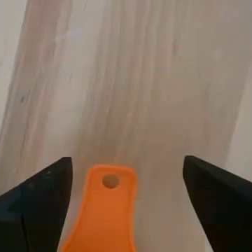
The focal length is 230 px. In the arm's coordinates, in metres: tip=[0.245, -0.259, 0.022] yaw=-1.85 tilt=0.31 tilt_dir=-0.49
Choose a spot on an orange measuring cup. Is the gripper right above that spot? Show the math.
Orange measuring cup: pixel (102, 210)
Where the gripper would land: (119, 157)
Error right in the picture ≈ -0.010 m
Error up in the picture ≈ -0.029 m
Picture right, in the arm's axes = (cos(yaw), sin(yaw)) = (cos(-1.85), sin(-1.85)) = (-0.276, -0.961)
Picture up, in the arm's axes = (-sin(yaw), cos(yaw)) = (0.961, -0.276)
Move = error right × picture right + error up × picture up = -0.010 × (-0.276, -0.961) + (-0.029) × (0.961, -0.276) = (-0.025, 0.018) m
New position = tip + move = (0.245, -0.259) + (-0.025, 0.018) = (0.220, -0.241) m
Distance to move = √((-0.025)² + 0.018²) = 0.031 m
Lined up (within 0.02 m)? 0.031 ≥ 0.02, so no
